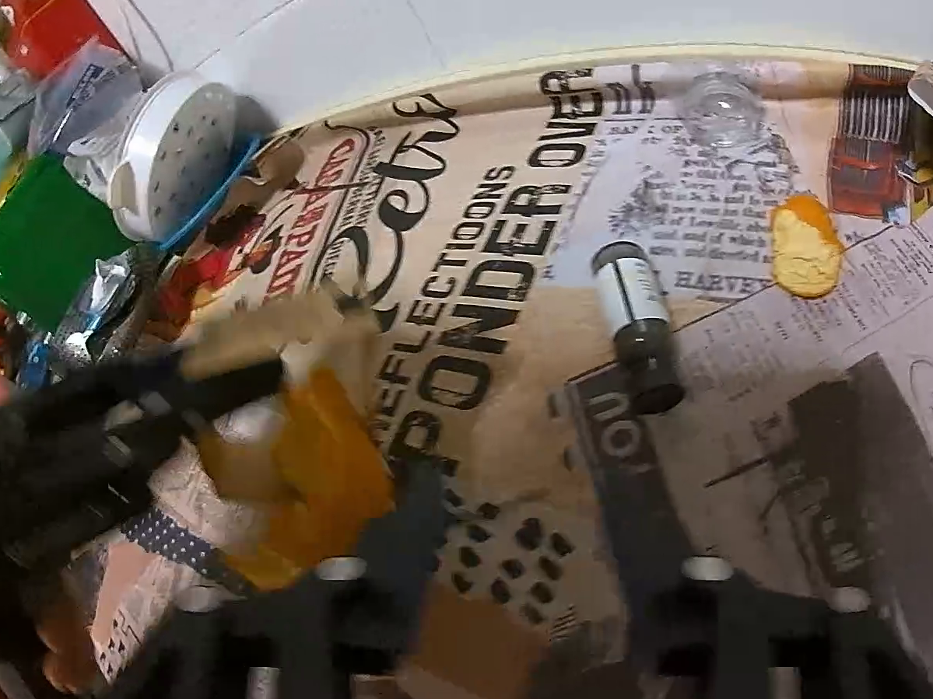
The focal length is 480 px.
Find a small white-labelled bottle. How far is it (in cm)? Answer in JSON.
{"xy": [637, 330], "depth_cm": 19.6}
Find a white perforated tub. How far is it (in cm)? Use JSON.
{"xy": [164, 156], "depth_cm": 31.7}
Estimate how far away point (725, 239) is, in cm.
22.2
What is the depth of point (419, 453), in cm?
22.1
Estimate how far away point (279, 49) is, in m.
0.35
